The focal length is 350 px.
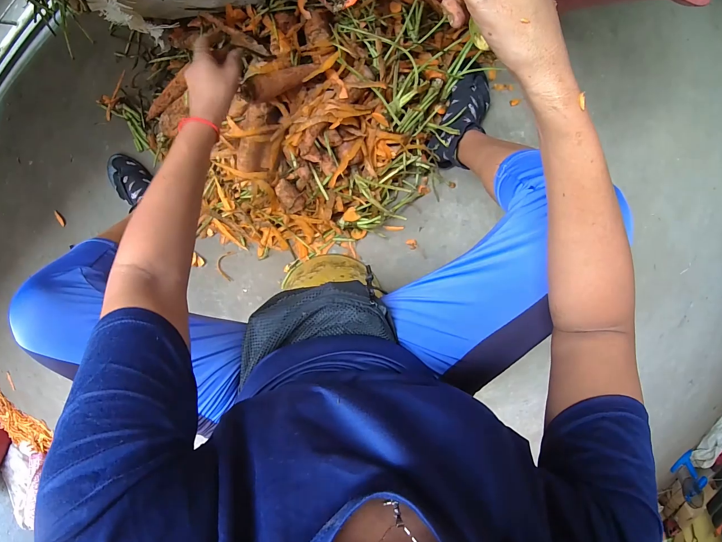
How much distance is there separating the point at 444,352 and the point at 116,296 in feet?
1.14

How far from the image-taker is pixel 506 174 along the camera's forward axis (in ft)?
1.35

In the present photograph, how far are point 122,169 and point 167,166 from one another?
497 mm

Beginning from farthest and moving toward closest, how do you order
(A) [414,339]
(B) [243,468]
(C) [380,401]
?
1. (A) [414,339]
2. (C) [380,401]
3. (B) [243,468]

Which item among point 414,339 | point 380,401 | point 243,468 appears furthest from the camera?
point 414,339

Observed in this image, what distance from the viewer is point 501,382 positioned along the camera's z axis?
3.561ft

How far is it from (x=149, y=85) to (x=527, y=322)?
0.85m

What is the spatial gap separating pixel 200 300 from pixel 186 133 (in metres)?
0.61

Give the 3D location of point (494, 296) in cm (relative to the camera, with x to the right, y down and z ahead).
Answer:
(14.2, 2.6, 34.7)

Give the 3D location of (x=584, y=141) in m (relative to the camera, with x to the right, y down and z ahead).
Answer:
(0.145, -0.083, 0.176)

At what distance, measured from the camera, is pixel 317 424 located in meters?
0.20

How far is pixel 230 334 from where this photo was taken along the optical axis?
44.1 centimetres

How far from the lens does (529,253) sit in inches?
12.39

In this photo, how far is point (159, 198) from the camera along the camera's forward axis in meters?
0.28

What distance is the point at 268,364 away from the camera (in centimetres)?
37.5

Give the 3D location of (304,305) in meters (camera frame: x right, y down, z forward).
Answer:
(-0.066, 0.041, 0.401)

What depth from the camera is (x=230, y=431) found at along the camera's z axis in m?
0.20

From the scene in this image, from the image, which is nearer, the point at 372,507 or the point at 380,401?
the point at 372,507

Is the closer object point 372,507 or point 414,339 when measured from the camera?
point 372,507

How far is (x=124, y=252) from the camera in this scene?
0.851 feet

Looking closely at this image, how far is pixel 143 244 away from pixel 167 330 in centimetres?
9.5

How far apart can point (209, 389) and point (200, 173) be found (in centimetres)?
25.8
